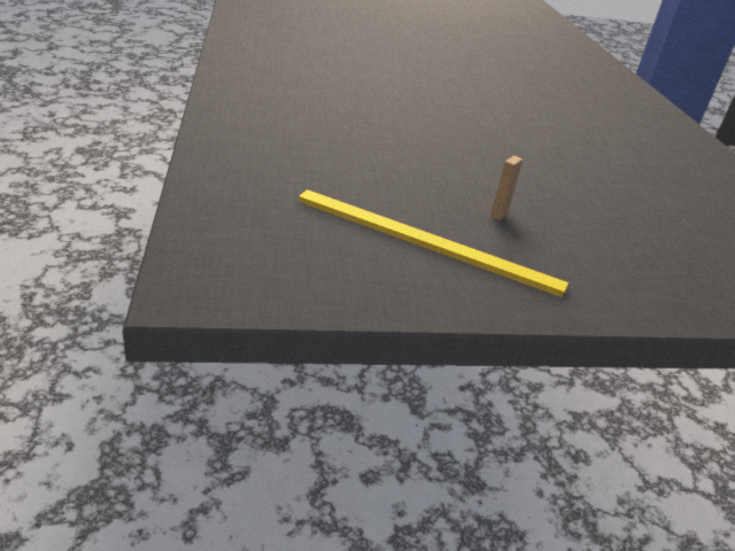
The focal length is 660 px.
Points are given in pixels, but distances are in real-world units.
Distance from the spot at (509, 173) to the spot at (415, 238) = 10.0 centimetres
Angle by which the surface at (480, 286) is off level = 0°
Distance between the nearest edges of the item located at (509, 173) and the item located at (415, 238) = 6.6 centimetres
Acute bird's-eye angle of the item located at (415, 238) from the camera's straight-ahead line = 69°
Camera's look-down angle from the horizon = 35°
